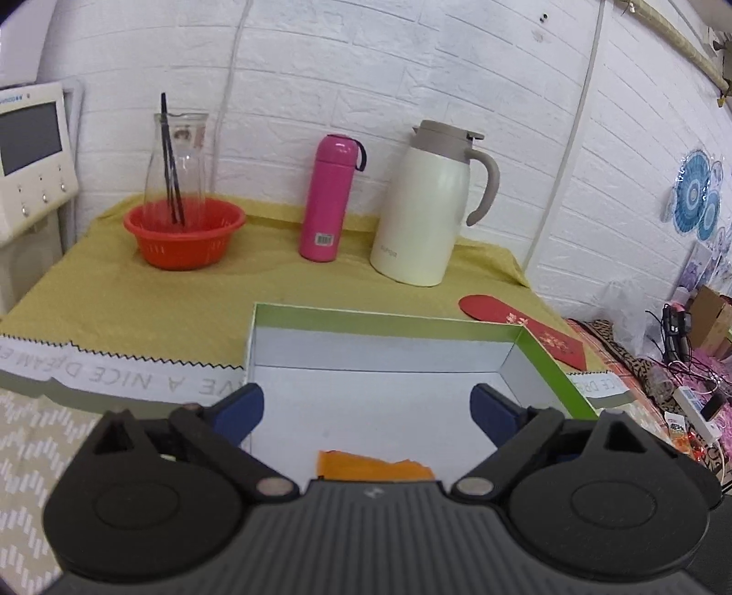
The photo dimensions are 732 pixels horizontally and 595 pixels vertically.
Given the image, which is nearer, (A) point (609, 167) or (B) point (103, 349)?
(B) point (103, 349)

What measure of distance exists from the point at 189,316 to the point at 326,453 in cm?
21.5

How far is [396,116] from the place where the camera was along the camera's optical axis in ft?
1.68

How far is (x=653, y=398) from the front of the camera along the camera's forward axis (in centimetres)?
56.9

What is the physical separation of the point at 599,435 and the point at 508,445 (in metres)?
0.03

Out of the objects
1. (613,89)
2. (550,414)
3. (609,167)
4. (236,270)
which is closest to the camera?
(550,414)

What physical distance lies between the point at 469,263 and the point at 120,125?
71.4 centimetres

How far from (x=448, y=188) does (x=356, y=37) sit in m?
0.30

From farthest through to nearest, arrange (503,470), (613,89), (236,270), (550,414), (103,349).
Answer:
1. (613,89)
2. (236,270)
3. (103,349)
4. (550,414)
5. (503,470)

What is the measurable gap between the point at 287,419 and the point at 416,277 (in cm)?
34.4

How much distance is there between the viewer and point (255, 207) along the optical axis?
0.53 meters

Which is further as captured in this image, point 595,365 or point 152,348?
point 595,365

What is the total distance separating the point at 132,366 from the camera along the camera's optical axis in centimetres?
24.7

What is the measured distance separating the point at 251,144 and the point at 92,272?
1.042 feet

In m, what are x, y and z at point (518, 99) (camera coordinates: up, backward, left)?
(0.392, -0.527, -0.270)

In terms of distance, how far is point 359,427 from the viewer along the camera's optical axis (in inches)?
10.64

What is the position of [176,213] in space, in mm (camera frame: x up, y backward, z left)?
(122, -392, 272)

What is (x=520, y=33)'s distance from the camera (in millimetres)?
449

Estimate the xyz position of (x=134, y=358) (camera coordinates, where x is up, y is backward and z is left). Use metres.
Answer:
(-0.050, -0.255, 0.225)

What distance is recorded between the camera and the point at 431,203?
0.49 metres

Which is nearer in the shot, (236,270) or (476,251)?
(236,270)

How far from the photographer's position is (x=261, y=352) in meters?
0.29

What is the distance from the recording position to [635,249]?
0.80 metres
